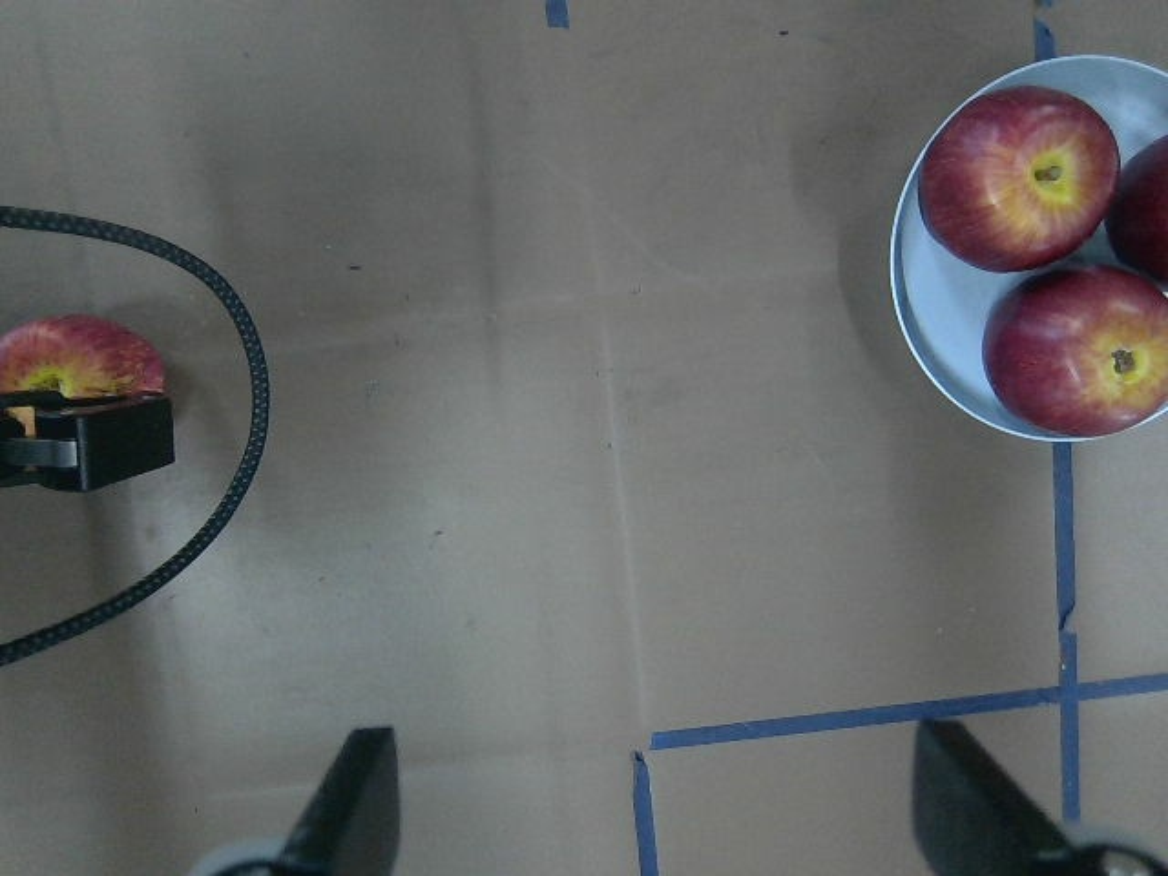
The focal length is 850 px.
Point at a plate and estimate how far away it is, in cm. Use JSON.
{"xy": [942, 296], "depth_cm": 41.9}
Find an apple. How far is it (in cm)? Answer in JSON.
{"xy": [1019, 172], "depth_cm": 35.0}
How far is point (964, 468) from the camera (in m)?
0.439
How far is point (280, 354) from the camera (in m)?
0.425
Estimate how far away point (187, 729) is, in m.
0.449
